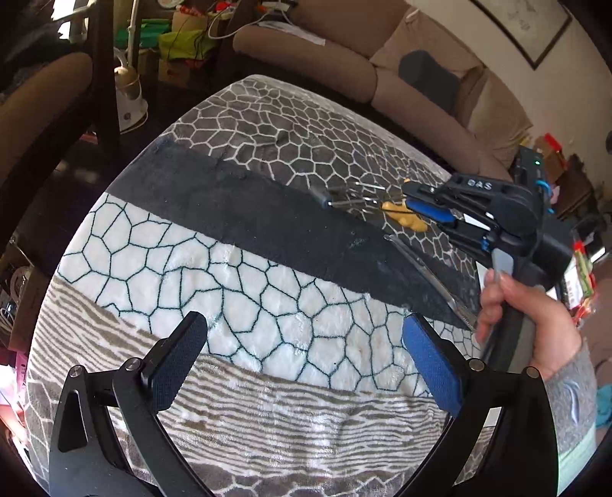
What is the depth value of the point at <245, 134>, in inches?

10.5 inches

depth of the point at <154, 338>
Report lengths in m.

0.134 metres

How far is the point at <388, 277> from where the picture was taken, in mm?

244 millimetres

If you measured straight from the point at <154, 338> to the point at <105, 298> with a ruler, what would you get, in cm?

5.2 centimetres

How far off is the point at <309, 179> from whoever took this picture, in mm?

268 millimetres

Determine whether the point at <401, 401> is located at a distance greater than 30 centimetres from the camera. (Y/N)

N

